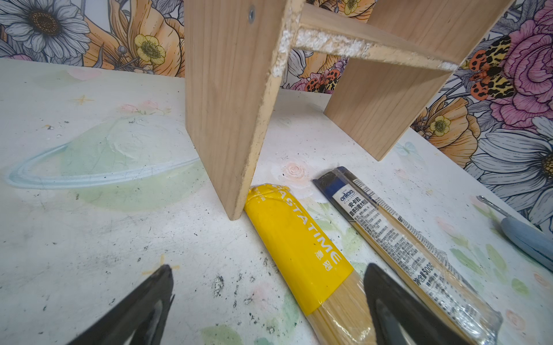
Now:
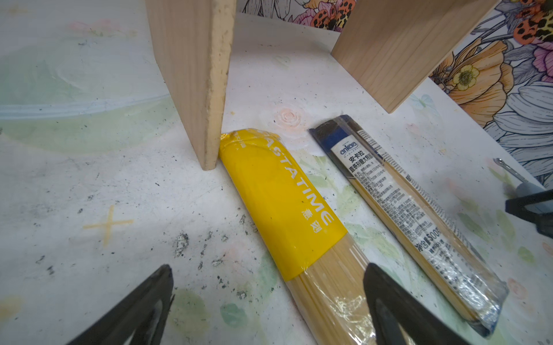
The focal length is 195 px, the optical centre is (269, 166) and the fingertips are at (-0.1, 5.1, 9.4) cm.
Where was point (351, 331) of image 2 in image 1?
out of view
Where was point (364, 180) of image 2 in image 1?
[363, 223]
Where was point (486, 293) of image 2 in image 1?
[481, 322]
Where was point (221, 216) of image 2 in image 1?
[247, 259]
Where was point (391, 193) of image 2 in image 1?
[387, 233]
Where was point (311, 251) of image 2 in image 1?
[326, 286]
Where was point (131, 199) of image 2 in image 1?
[177, 247]
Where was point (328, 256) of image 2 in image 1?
[340, 290]
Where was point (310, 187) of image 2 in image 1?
[319, 231]
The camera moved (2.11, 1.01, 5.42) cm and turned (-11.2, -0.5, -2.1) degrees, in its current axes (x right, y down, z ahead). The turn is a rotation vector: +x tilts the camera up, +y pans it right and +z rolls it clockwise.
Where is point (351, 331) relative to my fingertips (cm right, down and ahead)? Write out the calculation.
Same point in image 1: out of view, so can't triangulate
Estimated depth ≈ 14.5 cm
Right of the camera ≈ 6.1 cm
Down from the camera ≈ 11.6 cm
From the fingertips = (right, down, depth) - fingertips = (6.1, 11.6, 14.5) - (-0.1, 5.1, 9.4) = (6.2, 6.5, 5.1) cm
Between the fingers? no
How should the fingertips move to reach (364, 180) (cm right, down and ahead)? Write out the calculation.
Same point in image 1: (363, 223)
Lens distortion: small
Corrected for the turn = (363, 223) rotated by (11.2, 0.5, 2.1) degrees = (360, 187)
Shift in y = 187 - 180 = 7 px, too small to triangulate
Estimated depth ≈ 24.7 cm
Right of the camera = (x - centre x) × depth / focal length = (364 - 269) × 24.7 / 195 = 12.0 cm
Down from the camera = (y - centre y) × depth / focal length = (180 - 166) × 24.7 / 195 = 1.8 cm
From the fingertips = (right, down, depth) - fingertips = (12.0, 1.8, 24.7) - (-0.1, 5.1, 9.4) = (12.1, -3.3, 15.3) cm
Between the fingers? no
